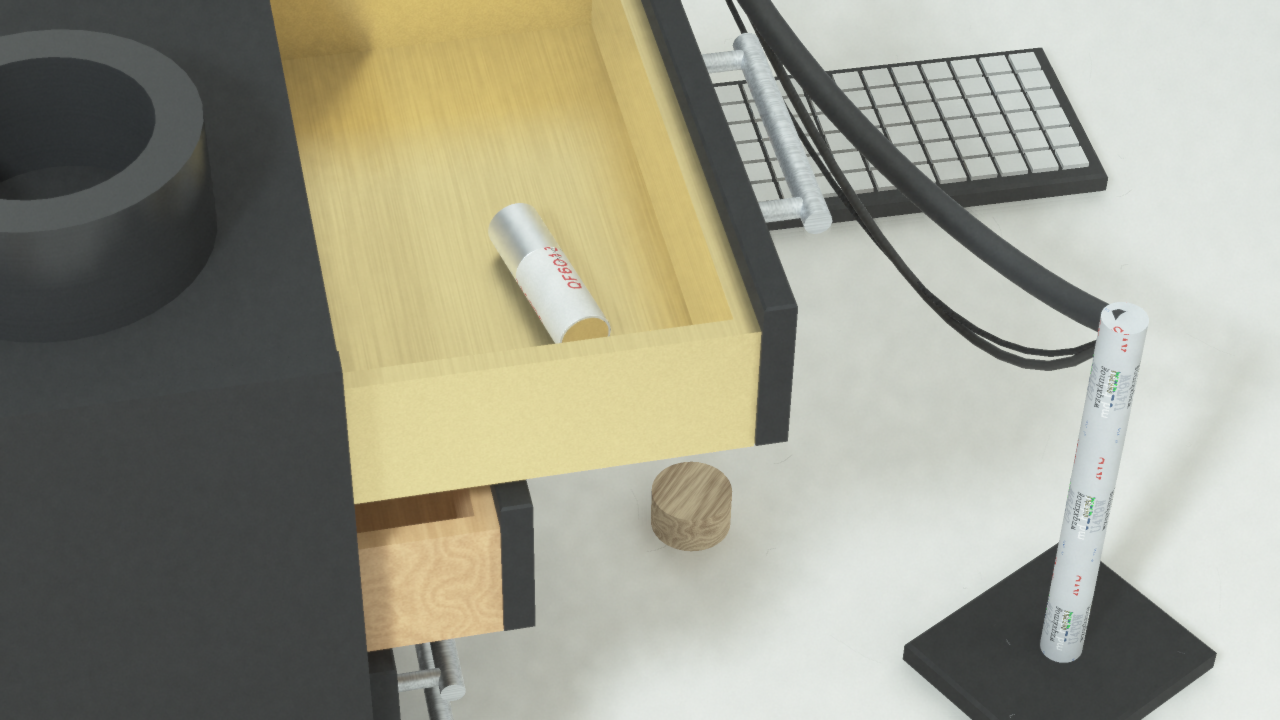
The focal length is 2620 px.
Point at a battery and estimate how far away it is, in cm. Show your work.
Location: (546, 275)
Edge pixels: (524, 292), (570, 263)
Span in pixels = sqrt((570 - 524)^2 + (292 - 263)^2) = 54 px
Real span: about 2.0 cm
Distance from the camera = focal length * real span / span in pixels = 2620 * 2.0 / 54 = 97.0 cm
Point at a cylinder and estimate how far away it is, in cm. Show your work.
Location: (691, 506)
Edge pixels: (651, 506), (730, 506)
Span in pixels = 730 - 651 = 79 px
Real span: about 4.1 cm
Distance from the camera = focal length * real span / span in pixels = 2620 * 4.1 / 79 = 136.0 cm
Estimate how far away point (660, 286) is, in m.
1.00
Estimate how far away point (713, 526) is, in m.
1.35
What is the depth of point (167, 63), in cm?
89.4
